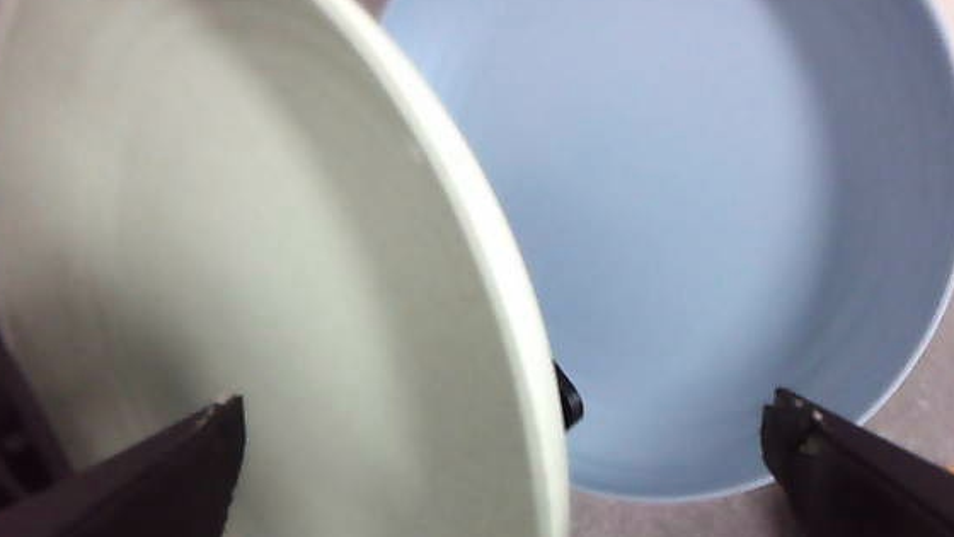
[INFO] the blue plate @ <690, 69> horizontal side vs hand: right
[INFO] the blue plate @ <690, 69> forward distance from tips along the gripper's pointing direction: 13cm
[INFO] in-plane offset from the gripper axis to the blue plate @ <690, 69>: 6cm to the right / 4cm up
